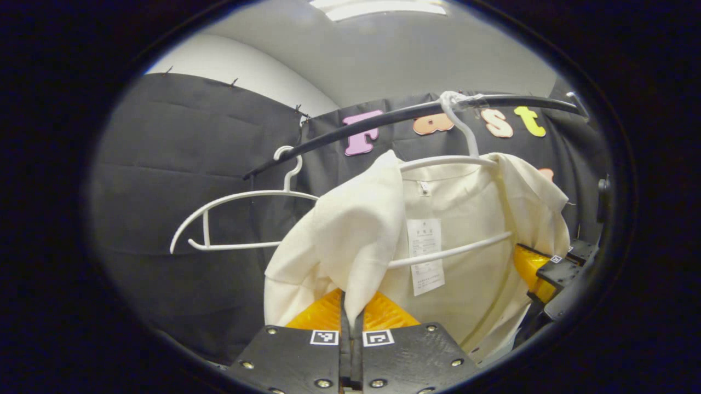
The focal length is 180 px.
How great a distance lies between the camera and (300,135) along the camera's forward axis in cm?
126.7

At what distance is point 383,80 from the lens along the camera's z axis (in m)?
2.24

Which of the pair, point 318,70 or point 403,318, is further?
point 318,70

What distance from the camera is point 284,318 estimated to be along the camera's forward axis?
0.09 m

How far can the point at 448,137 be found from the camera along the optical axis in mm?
781

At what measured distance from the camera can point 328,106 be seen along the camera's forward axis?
2.50 m

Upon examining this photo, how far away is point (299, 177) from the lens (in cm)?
118.6

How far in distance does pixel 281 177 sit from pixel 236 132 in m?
0.44

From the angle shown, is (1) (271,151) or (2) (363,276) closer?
(2) (363,276)

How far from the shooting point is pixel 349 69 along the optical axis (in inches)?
80.58

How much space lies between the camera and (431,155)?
81.9 cm

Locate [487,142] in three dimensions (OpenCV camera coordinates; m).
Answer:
(0.729, -0.343, 0.662)

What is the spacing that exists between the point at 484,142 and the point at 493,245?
2.820 ft

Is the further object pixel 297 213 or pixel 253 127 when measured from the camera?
pixel 297 213

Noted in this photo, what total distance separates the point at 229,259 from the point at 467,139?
103.6 centimetres

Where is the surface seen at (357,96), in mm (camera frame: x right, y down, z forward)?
(152, -2150, 2693)

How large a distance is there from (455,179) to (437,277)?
130mm
